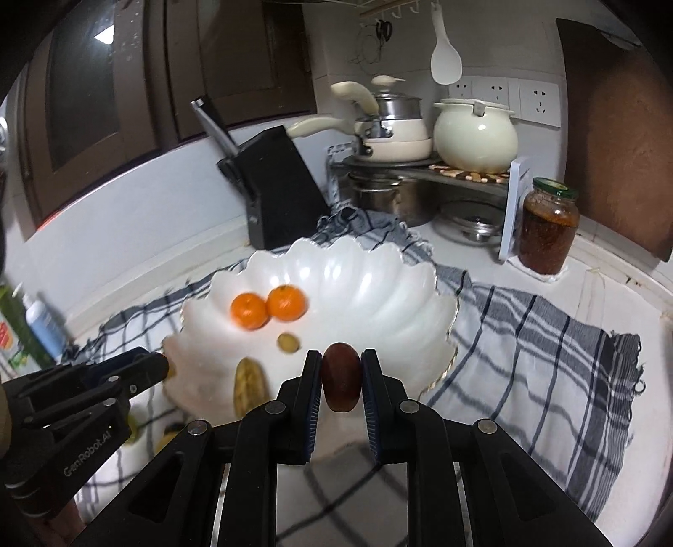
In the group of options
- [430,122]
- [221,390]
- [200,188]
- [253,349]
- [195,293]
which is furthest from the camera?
[430,122]

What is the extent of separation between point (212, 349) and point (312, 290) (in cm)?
14.8

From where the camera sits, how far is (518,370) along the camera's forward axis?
206 mm

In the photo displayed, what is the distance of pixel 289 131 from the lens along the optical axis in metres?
0.353

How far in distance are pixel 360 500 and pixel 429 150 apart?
0.548 meters

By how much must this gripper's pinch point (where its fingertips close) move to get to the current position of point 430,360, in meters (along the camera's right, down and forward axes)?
(0.074, 0.023, 0.072)

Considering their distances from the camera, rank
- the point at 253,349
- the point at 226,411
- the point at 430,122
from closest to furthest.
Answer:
the point at 226,411 < the point at 253,349 < the point at 430,122

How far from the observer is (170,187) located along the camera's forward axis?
401 mm

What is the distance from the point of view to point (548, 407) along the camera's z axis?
6.73 inches

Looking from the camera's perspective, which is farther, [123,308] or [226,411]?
[123,308]

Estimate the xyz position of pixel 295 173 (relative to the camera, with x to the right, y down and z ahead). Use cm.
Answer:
(-8.2, -21.0, 43.4)

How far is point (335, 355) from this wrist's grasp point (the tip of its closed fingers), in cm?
1.5

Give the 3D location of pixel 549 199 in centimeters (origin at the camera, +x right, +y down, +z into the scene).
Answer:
(30.7, -13.2, 27.3)

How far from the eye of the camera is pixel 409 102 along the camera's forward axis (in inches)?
15.49

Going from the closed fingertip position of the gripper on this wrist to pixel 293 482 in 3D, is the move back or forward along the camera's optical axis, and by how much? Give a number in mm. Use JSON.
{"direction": "forward", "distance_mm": 36}

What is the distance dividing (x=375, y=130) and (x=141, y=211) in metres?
0.481

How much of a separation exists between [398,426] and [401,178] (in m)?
0.464

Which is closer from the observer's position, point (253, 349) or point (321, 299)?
point (253, 349)

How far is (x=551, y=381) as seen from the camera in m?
0.189

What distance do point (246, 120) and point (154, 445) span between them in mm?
634

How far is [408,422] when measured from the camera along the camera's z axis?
2.59 inches

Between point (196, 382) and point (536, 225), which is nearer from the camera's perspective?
point (196, 382)

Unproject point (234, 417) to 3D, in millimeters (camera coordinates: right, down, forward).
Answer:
(-92, 111, 192)

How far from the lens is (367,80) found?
487 mm

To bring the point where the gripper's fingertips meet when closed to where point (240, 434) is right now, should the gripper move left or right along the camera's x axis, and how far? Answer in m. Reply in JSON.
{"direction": "left", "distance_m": 0.028}

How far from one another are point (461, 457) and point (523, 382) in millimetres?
204

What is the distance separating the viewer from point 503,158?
326 millimetres
